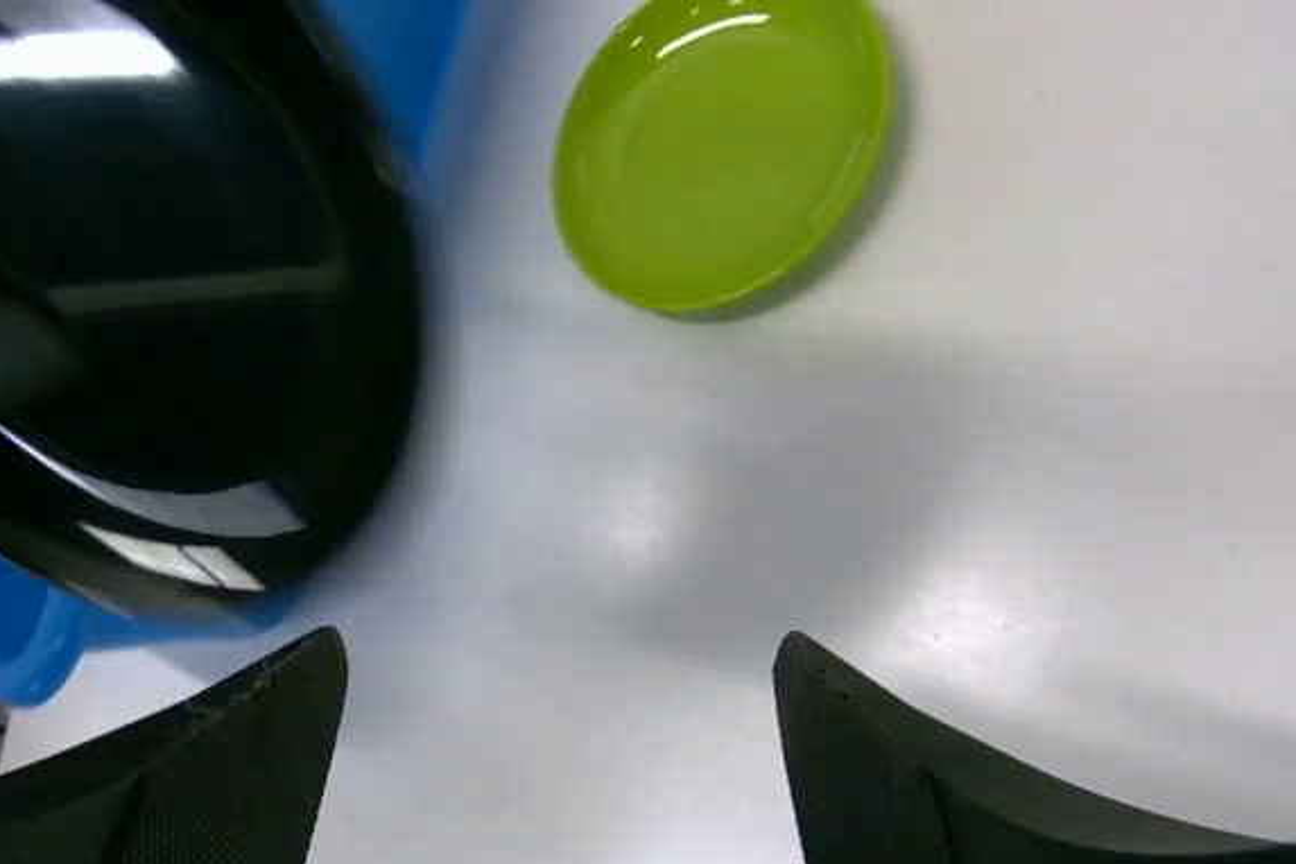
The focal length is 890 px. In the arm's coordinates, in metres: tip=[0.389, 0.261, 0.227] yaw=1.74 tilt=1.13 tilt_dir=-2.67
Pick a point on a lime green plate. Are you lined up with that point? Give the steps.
Lime green plate: at (724, 123)
Where the gripper would land if lowered vertically: (887, 673)
Error right in the picture ≈ -0.050 m
Error up in the picture ≈ 0.230 m
Picture right, in the arm's axes = (cos(yaw), sin(yaw)) = (cos(1.74), sin(1.74)) = (-0.168, 0.986)
Picture up, in the arm's axes = (-sin(yaw), cos(yaw)) = (-0.986, -0.168)
Move = error right * picture right + error up * picture up = -0.050 * (-0.168, 0.986) + 0.230 * (-0.986, -0.168) = (-0.218, -0.088) m
New position = tip + move = (0.389, 0.261) + (-0.218, -0.088) = (0.171, 0.173) m
Distance to move = sqrt((-0.218)^2 + (-0.088)^2) = 0.235 m
Lined up (within 0.02 m)? 0.235 >= 0.02, so no
